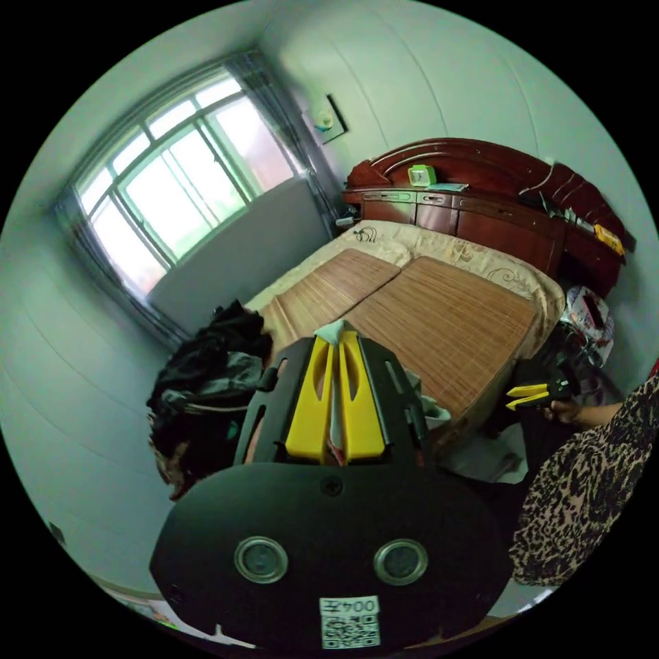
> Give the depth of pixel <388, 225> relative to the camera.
About 1522 mm.
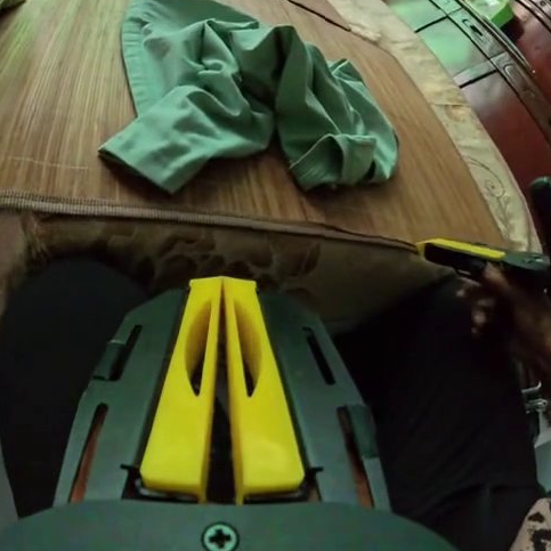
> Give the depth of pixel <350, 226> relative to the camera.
About 400 mm.
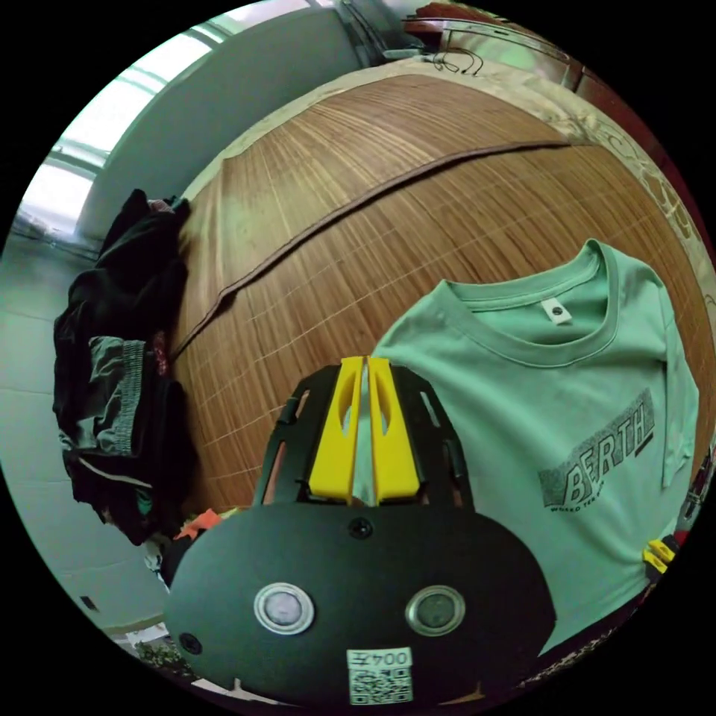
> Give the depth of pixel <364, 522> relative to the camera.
About 48 mm.
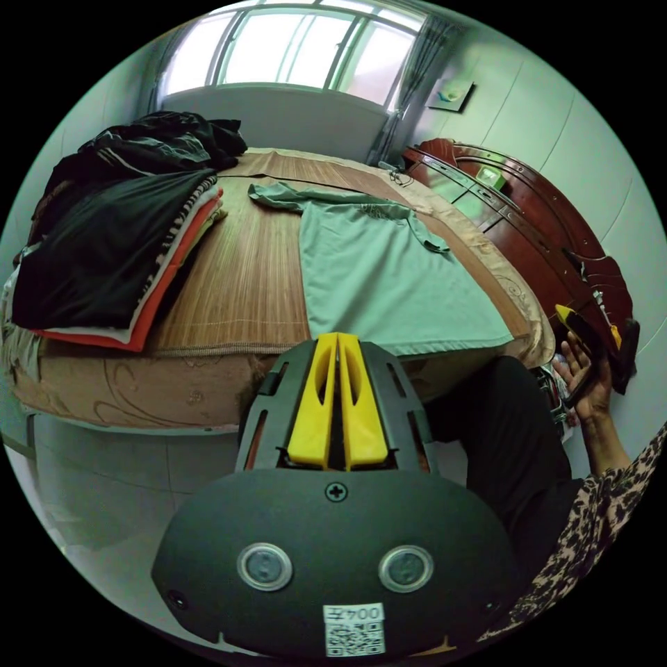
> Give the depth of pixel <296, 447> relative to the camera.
About 63 mm.
